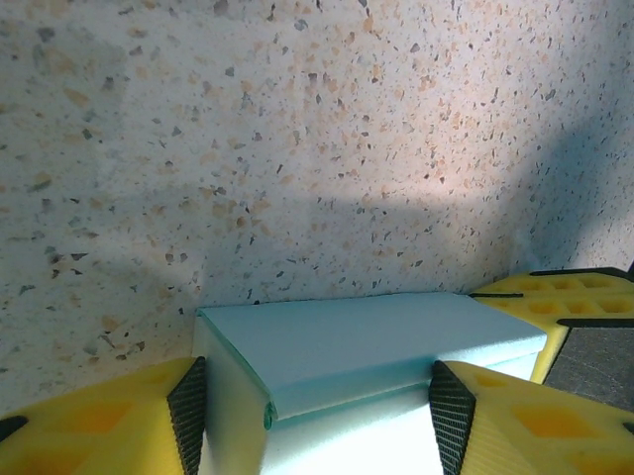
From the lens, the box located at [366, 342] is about 9.5 cm away.
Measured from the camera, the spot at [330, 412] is 7.9 cm away.
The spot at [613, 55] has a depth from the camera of 17.8 cm.
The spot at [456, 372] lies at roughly 8.0 cm from the camera.
